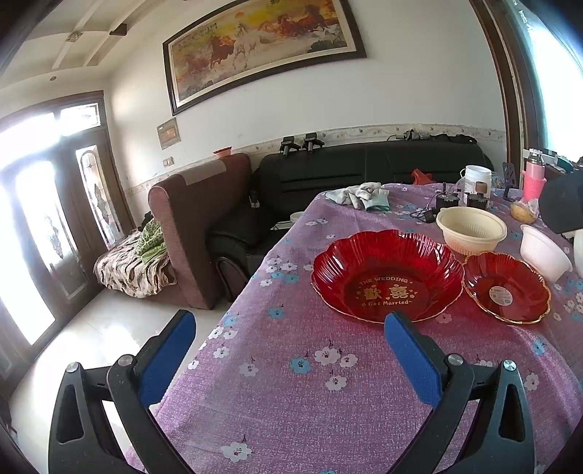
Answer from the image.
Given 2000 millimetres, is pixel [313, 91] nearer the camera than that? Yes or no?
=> Yes.
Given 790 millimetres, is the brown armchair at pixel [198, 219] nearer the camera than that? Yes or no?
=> No.
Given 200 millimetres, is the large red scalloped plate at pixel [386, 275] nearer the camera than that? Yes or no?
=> No.
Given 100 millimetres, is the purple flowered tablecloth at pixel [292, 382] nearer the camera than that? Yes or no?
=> No.
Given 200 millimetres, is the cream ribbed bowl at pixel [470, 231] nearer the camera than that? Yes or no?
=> No.
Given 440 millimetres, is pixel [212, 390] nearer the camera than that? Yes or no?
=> Yes.
